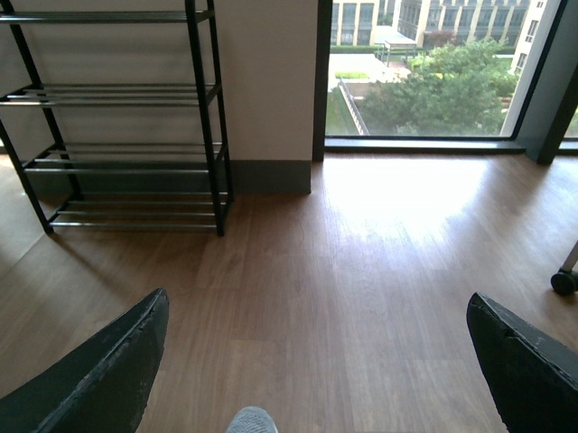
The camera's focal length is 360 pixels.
Input: What distance separates pixel (495, 23) from pixel (544, 373)?
(A) 85.5 centimetres
(B) 157.8 centimetres
Output: B
Input: What distance is pixel (183, 416) from the camera at?
(A) 82.9 centimetres
(B) 58.4 centimetres
Output: B
Input: Pixel (501, 79) and pixel (32, 54): which of them is farther from the lens?
(A) pixel (501, 79)
(B) pixel (32, 54)
Output: A
Input: does pixel (490, 267) sit closer to the lens than pixel (542, 142) does
(A) Yes
(B) No
Output: A
Input: Which is closer to the camera if you compare pixel (544, 373) and pixel (495, 23)?
(A) pixel (544, 373)
(B) pixel (495, 23)
Output: A
Input: Please determine how far apart pixel (32, 54) and pixel (490, 267) are.
(A) 271.1 centimetres
(B) 126.5 centimetres
Output: B
